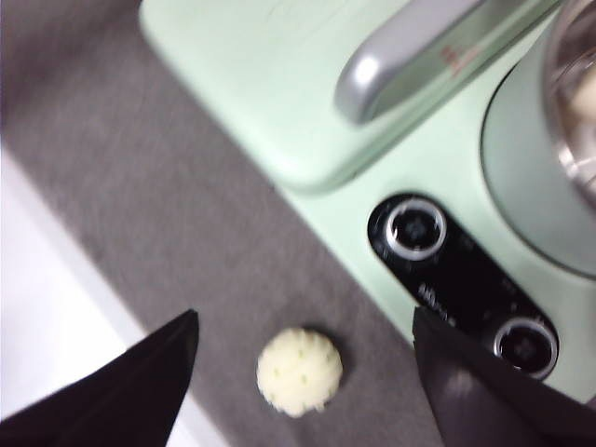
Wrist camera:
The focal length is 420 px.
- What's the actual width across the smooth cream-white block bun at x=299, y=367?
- Around 0.056m across.
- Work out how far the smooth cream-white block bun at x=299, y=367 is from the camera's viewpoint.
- The depth is 0.270m.
